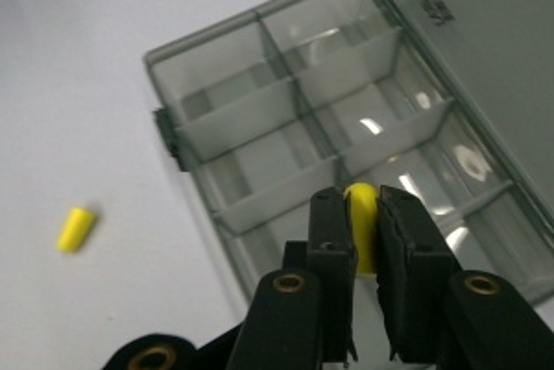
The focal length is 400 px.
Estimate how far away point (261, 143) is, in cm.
23.5
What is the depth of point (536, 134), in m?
0.226
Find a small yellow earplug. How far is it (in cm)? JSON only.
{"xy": [80, 221], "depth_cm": 21.5}
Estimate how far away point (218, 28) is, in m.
0.214
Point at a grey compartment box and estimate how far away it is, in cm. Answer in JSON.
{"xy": [521, 91], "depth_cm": 23.5}
